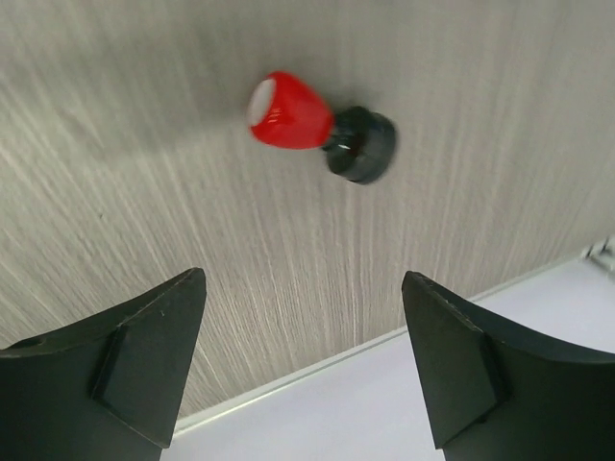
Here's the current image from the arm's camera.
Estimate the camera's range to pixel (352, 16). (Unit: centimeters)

Somewhere near 19.0 centimeters.

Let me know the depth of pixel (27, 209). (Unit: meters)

Close to 0.187 meters.

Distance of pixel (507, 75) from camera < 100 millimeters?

No

